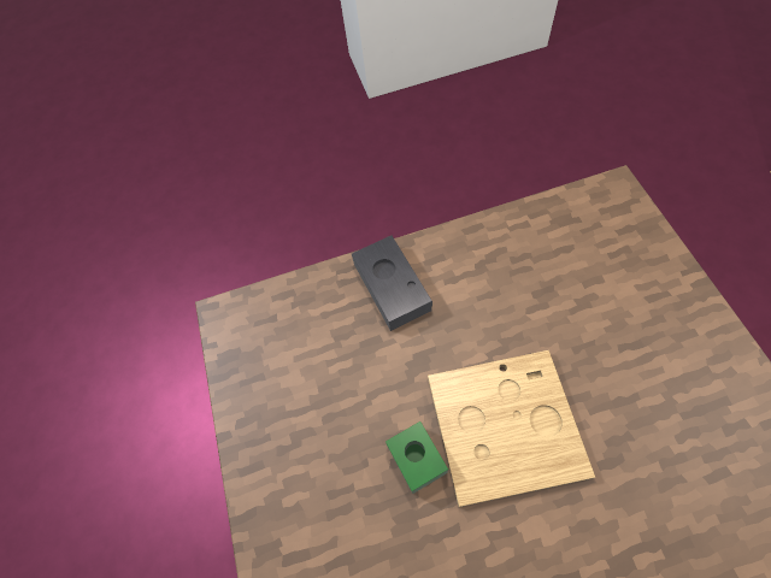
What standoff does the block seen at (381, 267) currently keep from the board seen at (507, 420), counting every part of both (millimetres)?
104 mm.
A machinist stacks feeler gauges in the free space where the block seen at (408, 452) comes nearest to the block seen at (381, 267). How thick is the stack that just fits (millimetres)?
171 mm.
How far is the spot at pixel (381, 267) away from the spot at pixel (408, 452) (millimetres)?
319 mm.
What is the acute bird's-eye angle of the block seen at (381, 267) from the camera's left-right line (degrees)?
64 degrees.
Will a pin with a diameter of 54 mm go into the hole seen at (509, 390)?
No.
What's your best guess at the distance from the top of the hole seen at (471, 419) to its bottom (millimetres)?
5 mm.
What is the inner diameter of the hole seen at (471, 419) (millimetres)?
42 mm.
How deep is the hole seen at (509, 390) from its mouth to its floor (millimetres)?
5 mm.
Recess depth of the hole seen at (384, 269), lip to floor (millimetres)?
11 mm.
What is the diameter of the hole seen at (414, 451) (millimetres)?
30 mm.
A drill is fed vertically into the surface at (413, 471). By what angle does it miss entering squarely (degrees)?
0 degrees.
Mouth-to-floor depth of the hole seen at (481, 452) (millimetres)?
7 mm.
